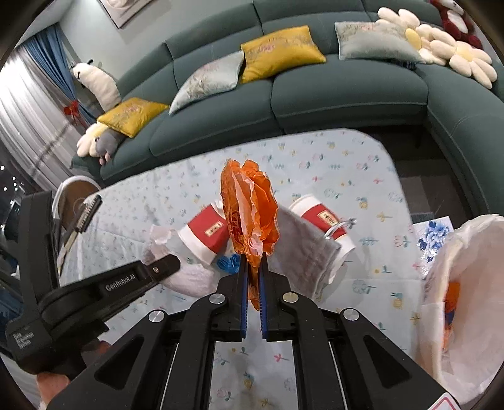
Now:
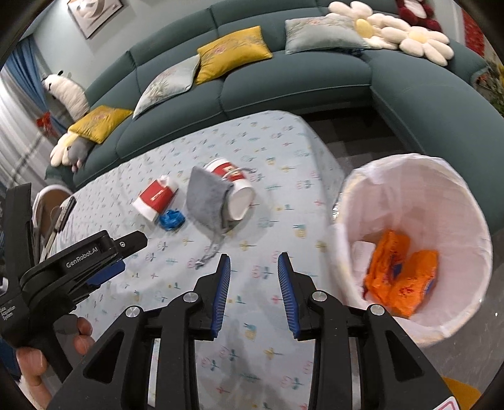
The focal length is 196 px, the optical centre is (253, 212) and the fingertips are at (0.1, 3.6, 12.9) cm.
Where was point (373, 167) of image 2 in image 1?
[468, 231]
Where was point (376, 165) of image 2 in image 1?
[470, 228]
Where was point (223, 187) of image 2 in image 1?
[328, 249]
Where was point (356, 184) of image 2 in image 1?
[456, 253]
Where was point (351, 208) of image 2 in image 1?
[448, 278]
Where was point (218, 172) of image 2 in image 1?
[313, 221]
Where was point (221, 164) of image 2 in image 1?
[312, 207]
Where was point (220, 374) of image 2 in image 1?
out of view
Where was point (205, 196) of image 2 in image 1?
[293, 251]
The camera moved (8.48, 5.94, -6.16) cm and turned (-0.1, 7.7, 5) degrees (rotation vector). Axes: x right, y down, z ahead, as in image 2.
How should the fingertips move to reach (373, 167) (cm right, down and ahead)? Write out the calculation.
Same point in image 1: (468, 231)
Lens distortion: too large to triangulate
Depth by eye ≈ 21.6 cm
Right of the camera ≈ 15.7 cm
Down from the camera ≈ -5.8 cm
Offset = (right, down, depth) - fingertips = (15.7, -5.8, 21.6) - (0.1, 3.6, 12.9) = (15.6, -9.4, 8.7) cm
Would closing now pinch that exact spot? no
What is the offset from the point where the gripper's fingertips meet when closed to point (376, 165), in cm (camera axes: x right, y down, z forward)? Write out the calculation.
Same point in image 1: (470, 228)
Lens distortion: too large to triangulate
Depth by eye ≈ 21.7 cm
Right of the camera ≈ 16.4 cm
Down from the camera ≈ -6.2 cm
Offset = (right, down, depth) - fingertips = (16.4, -6.2, 21.7) - (0.1, 3.6, 12.9) = (16.3, -9.8, 8.8) cm
Would closing now pinch that exact spot? no
